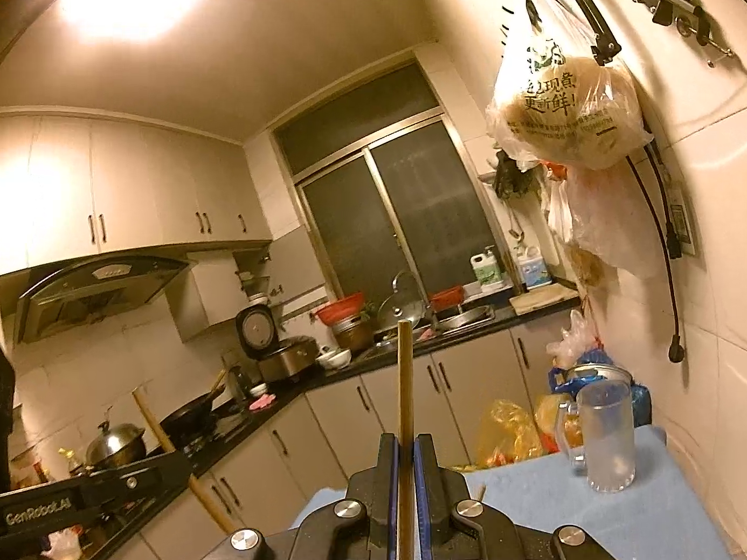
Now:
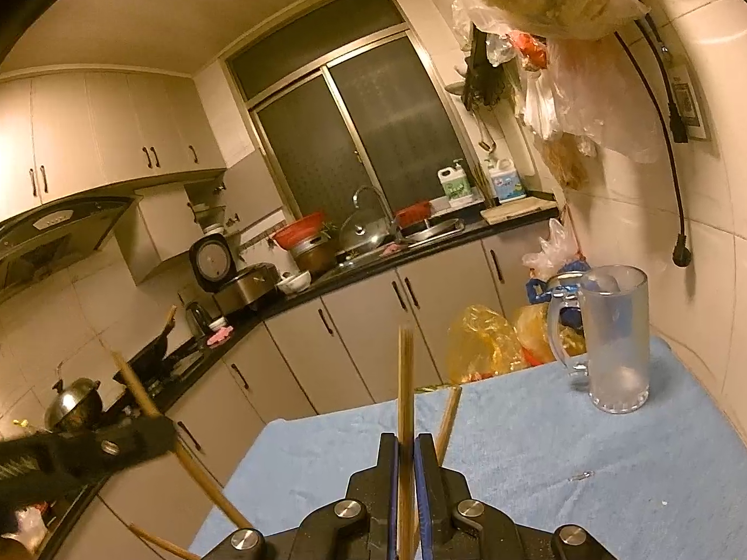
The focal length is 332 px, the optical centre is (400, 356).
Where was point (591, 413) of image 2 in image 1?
[587, 493]
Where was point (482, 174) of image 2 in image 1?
[511, 261]
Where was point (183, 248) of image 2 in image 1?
[230, 315]
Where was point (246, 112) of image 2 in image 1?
[292, 187]
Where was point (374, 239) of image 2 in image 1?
[411, 320]
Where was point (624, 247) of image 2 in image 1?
[634, 338]
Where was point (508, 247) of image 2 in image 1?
[534, 335]
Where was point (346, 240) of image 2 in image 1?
[384, 319]
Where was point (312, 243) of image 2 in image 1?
[353, 322]
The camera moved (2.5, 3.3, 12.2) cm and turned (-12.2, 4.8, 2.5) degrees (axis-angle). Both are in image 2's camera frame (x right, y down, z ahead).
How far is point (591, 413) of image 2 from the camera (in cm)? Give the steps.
Match in image 1: (587, 493)
Lens distortion: too large to triangulate
Depth ≈ 33.9 cm
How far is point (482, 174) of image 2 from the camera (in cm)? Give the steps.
Match in image 1: (511, 261)
Lens distortion: too large to triangulate
Depth ≈ 148.5 cm
